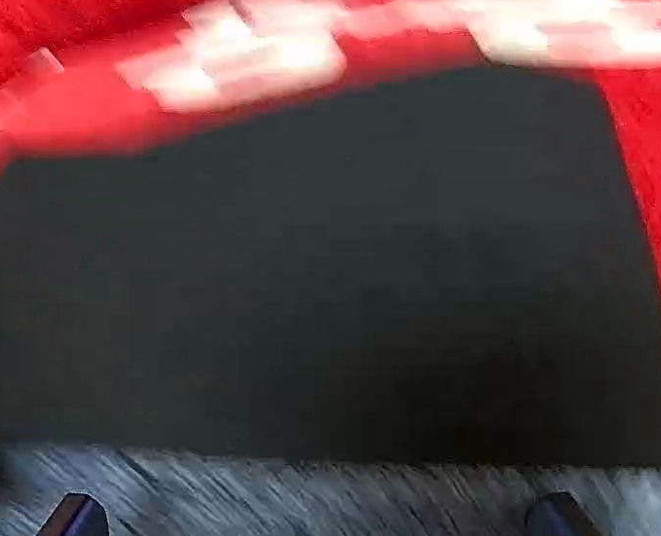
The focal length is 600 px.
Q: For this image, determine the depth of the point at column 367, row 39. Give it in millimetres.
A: 347 mm
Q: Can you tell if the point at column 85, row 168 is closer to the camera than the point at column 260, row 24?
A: yes
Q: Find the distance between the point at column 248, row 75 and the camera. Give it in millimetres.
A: 346 mm
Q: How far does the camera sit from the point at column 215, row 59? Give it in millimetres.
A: 379 mm
